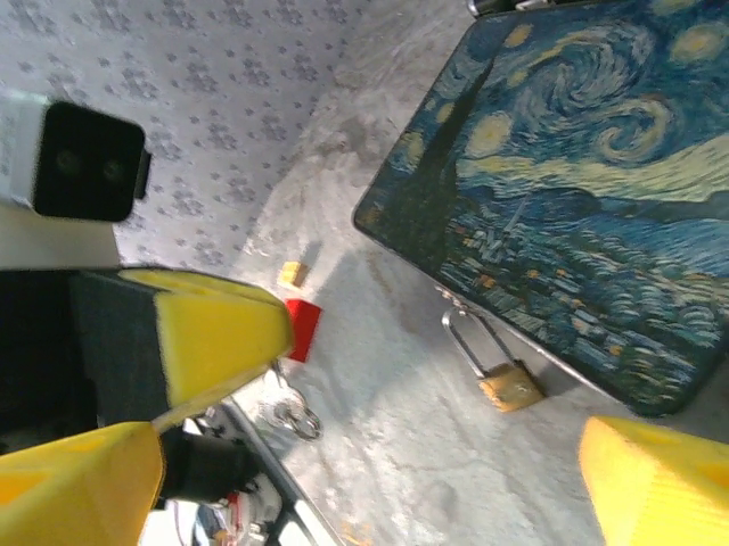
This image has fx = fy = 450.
Operator: tcp to the painted box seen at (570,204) along the approach axis, how far
(in centimeters) Write numbers in words.
Robot: Thirteen centimetres.
Operator: Which direction and how far sideways to align the fingertips with the painted box, in centimeters? Write numbers in words.
Robot: Right nine centimetres.
